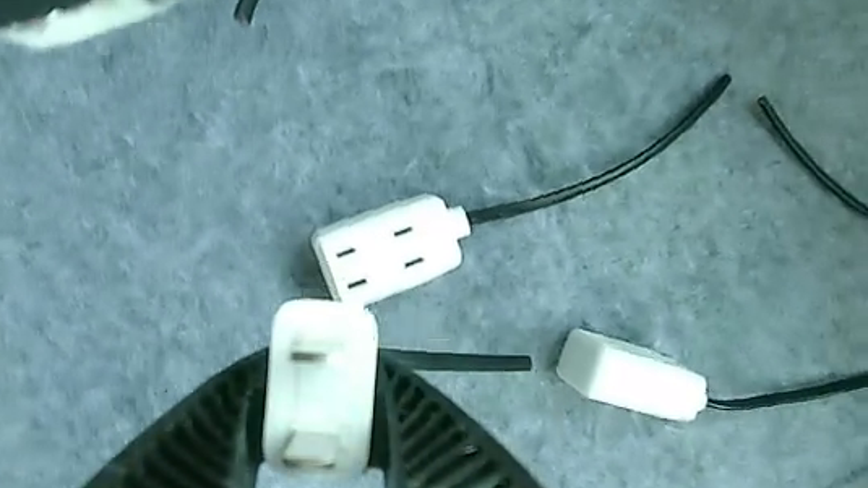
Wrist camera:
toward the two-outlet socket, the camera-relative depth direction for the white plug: farther
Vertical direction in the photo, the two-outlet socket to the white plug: down.
